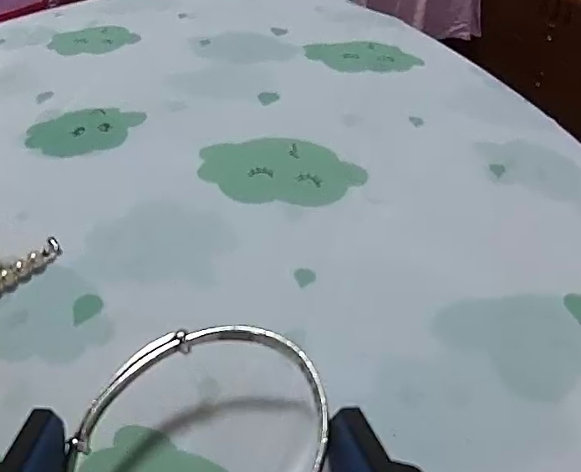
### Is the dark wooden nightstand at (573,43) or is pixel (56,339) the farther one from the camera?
The dark wooden nightstand at (573,43).

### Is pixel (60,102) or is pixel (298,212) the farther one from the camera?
Pixel (60,102).

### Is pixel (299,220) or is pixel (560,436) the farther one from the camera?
Pixel (299,220).

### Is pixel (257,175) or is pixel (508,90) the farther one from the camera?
Pixel (508,90).

